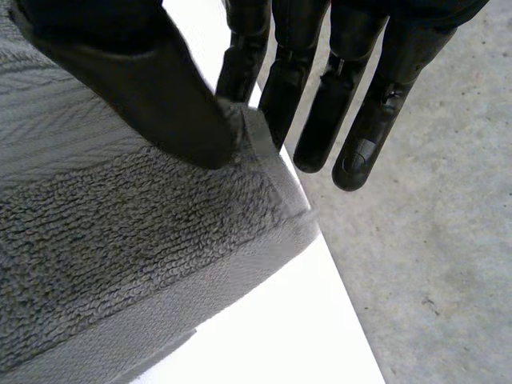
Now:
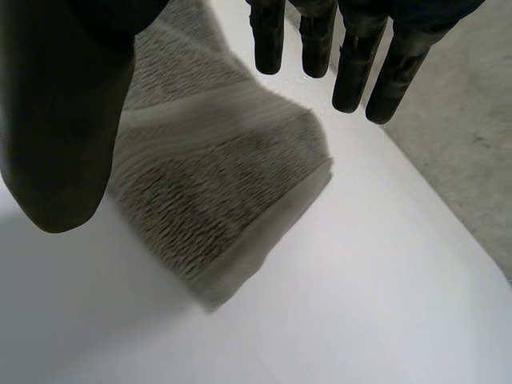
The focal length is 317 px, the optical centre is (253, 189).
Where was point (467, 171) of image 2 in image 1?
[409, 334]
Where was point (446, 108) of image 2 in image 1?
[401, 253]
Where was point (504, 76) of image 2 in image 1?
[468, 241]
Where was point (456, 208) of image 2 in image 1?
[388, 373]
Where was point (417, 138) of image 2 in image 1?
[363, 275]
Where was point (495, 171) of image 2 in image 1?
[439, 346]
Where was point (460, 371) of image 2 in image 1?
out of view
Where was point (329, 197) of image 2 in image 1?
[162, 362]
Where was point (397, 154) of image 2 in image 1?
[335, 287]
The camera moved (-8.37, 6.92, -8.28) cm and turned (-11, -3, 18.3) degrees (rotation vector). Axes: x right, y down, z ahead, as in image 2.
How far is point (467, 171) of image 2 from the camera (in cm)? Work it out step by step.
Match in image 1: (409, 334)
Lens distortion: small
With the camera's turn undone = (409, 334) rotated by (11, 3, -18.3) degrees = (449, 214)
Shift in y = 214 − 171 = 43 px
Pixels from centre = 214 − 189 = 25 px
Depth = (focal length × move down − pixels from centre × move ahead) ÷ shift = (317 × 6.92 − 25 × (-8.28)) ÷ 43 = (2193.64 − (-207)) ÷ 43 = 2400.64 ÷ 43 = 55.8 cm
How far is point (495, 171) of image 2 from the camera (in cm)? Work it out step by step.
Match in image 1: (439, 346)
Lens distortion: small
With the camera's turn undone = (439, 346) rotated by (11, 3, -18.3) degrees = (481, 216)
Shift in y = 216 − 171 = 45 px
Pixels from centre = 216 − 189 = 27 px
Depth = (focal length × move down − pixels from centre × move ahead) ÷ shift = (317 × 6.92 − 27 × (-8.28)) ÷ 45 = (2193.64 − (-223.56)) ÷ 45 = 2417.2 ÷ 45 = 53.7 cm
